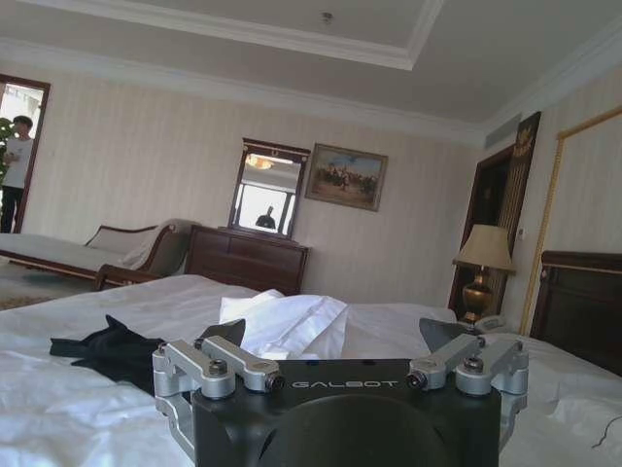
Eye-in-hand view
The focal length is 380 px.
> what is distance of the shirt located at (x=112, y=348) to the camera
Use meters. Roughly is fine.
0.9m.
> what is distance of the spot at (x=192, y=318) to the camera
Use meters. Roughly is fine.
1.3m.
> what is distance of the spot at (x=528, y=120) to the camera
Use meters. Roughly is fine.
2.9m.
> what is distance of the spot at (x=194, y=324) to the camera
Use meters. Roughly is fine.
1.3m.
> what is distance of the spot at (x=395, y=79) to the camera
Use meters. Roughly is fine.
3.3m.
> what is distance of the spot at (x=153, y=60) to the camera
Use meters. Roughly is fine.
4.0m.
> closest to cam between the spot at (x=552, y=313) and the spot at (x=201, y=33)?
The spot at (x=552, y=313).
